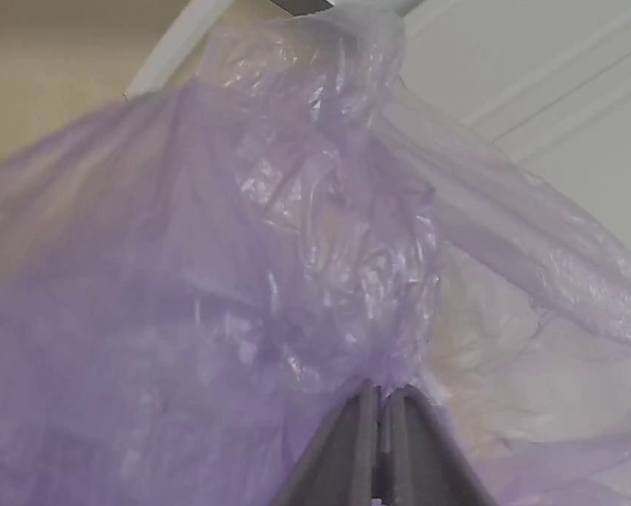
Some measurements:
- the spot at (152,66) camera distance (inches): 15.8
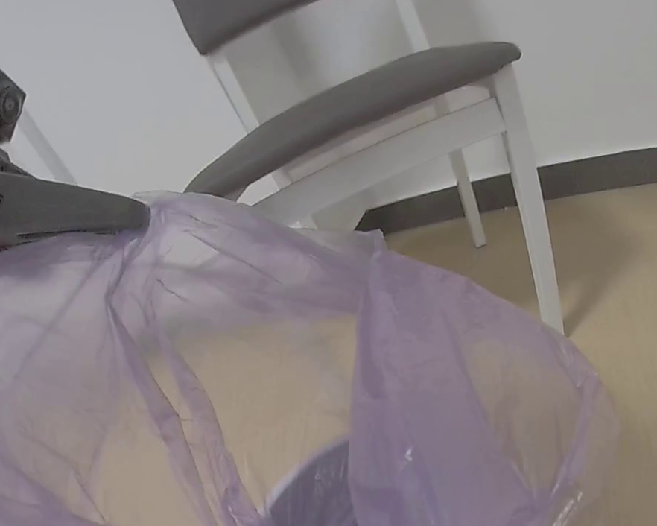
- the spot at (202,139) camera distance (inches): 33.0
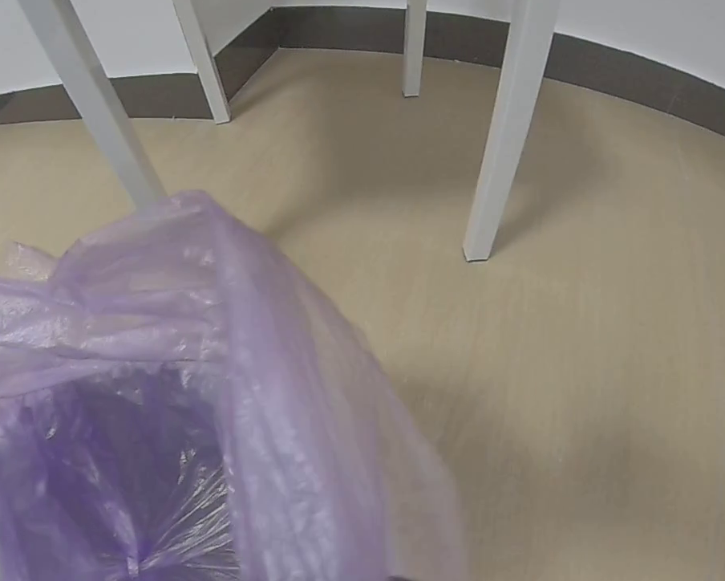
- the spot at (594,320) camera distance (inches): 17.5
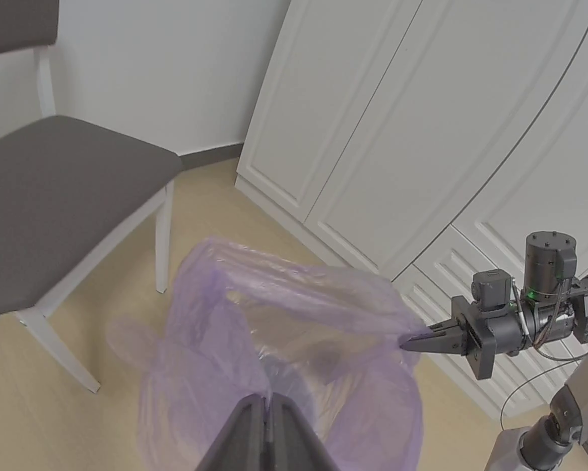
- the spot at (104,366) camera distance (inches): 19.0
